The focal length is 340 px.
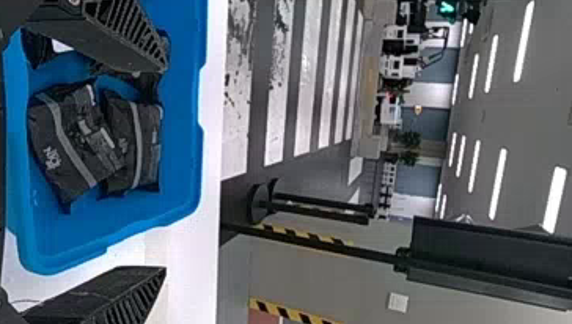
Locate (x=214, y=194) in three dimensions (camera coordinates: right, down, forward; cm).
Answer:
(-14.1, 6.4, 67.3)

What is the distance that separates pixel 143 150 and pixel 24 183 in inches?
6.24

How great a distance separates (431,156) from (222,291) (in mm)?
9629

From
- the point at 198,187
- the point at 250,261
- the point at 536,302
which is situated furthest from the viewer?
the point at 250,261

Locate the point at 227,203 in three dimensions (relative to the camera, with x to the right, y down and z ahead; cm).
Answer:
(-39.8, 28.3, 230.2)

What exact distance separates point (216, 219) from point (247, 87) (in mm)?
1791

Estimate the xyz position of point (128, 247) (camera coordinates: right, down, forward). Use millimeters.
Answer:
(-218, 119, 469)

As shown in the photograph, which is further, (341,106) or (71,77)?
(341,106)

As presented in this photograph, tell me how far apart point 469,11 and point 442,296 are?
5.451 meters

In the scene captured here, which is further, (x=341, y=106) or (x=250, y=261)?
(x=341, y=106)

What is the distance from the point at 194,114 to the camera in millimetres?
458

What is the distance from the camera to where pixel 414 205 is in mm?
10745

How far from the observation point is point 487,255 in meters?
1.534

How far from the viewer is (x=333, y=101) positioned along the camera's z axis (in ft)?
15.887

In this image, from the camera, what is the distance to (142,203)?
43.3 centimetres

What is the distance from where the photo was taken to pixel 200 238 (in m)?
0.640

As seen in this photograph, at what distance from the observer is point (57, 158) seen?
13.08 inches

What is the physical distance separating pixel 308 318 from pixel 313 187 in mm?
1963

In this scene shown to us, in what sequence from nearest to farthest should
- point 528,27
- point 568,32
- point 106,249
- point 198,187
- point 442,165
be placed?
point 106,249, point 198,187, point 568,32, point 528,27, point 442,165

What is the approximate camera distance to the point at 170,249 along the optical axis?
1.828 feet

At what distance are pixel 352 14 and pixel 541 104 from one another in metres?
2.942

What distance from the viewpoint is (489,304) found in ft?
7.122

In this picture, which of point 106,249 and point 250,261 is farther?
point 250,261
